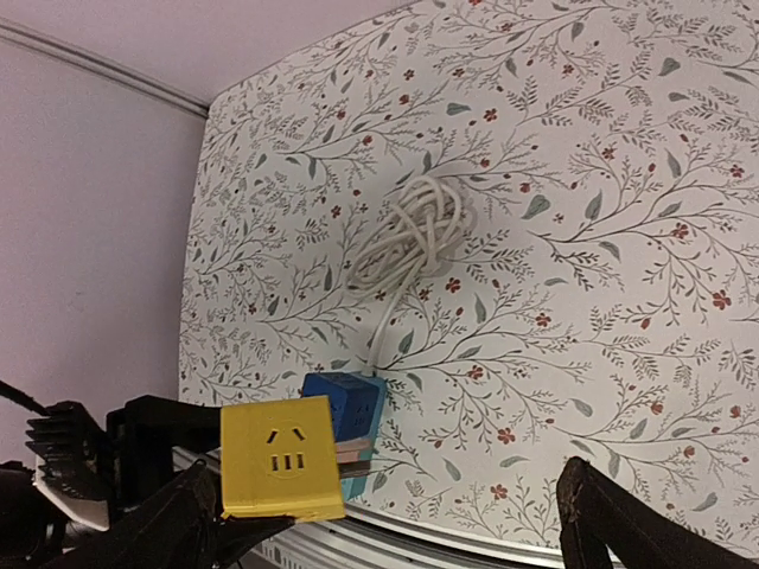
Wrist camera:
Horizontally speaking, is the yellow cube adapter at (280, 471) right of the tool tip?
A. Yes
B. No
B
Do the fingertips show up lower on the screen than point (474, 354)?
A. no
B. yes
B
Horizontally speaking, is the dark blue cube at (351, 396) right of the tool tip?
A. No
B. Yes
A
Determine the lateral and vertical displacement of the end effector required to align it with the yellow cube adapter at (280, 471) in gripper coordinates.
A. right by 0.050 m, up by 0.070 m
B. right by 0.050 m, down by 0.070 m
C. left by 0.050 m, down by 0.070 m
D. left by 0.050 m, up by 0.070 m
C
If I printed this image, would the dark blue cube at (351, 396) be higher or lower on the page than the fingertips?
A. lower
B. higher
B
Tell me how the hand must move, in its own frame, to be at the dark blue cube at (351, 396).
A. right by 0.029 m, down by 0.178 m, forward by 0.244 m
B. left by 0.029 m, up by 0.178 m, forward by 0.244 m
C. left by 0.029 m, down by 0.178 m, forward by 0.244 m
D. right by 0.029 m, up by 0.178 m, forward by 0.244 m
C
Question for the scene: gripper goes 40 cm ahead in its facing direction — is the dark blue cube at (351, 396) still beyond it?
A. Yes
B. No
B
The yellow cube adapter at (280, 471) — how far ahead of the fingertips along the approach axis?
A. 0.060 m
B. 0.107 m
A
